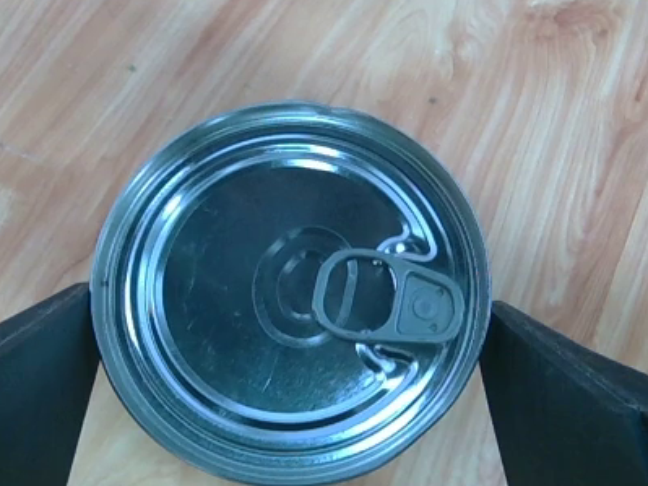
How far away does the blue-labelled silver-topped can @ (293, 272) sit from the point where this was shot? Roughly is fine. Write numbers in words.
thirteen centimetres
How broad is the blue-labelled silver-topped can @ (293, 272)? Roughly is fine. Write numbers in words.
eight centimetres
